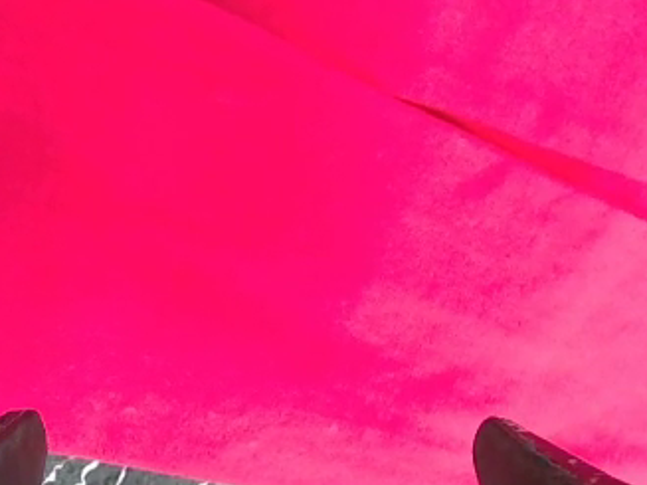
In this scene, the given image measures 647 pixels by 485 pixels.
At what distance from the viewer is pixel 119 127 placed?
15.6cm

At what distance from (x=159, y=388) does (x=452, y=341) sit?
0.264 ft

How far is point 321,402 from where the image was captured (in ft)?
0.636

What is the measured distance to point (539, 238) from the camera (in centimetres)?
20.9

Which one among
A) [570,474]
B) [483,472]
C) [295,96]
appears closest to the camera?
[570,474]

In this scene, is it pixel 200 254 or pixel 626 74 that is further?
pixel 626 74

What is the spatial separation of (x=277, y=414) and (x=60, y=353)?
0.056 meters

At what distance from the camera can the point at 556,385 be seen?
230 mm

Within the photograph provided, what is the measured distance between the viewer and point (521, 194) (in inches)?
7.97

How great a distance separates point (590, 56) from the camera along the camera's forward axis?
19.6cm

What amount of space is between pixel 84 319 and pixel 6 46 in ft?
0.189

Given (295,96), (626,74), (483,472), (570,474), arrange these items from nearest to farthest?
(570,474) → (483,472) → (295,96) → (626,74)

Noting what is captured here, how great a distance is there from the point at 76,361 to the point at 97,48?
0.219 feet

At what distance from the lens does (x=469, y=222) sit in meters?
0.200

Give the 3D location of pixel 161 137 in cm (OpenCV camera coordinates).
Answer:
(-3.3, -2.1, 16.0)

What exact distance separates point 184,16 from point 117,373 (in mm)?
78

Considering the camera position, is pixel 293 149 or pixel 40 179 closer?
pixel 40 179

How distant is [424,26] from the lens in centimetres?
17.6

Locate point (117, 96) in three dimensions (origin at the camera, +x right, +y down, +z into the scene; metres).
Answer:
(-0.041, -0.029, 0.153)

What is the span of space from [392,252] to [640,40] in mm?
79

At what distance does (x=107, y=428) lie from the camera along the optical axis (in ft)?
0.576

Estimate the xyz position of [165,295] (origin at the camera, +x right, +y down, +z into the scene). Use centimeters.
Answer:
(-3.6, 1.2, 17.1)
